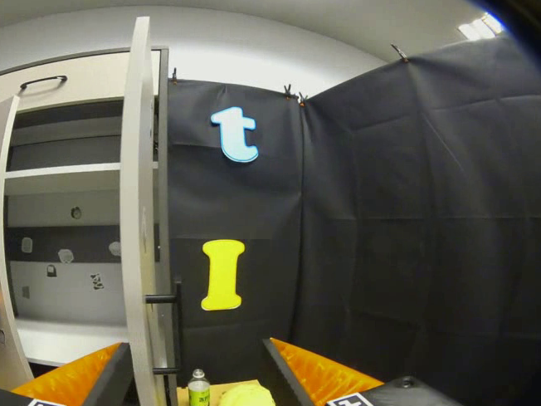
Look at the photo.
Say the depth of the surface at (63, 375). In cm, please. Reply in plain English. From where the picture was taken, the surface at (63, 375) is about 5.4 cm away.
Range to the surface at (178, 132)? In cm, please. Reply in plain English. The surface at (178, 132) sits 70.1 cm from the camera.
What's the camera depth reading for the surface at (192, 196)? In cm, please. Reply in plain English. The surface at (192, 196) appears at a camera distance of 71.7 cm.
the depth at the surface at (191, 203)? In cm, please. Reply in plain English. The picture puts the surface at (191, 203) at a depth of 71.3 cm.
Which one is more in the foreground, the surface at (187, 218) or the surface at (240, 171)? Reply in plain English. Of the two, the surface at (187, 218) and the surface at (240, 171), the one nearest the camera is the surface at (187, 218).
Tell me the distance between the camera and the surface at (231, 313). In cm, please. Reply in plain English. The estimated depth of the surface at (231, 313) from the camera is 77.0 cm.
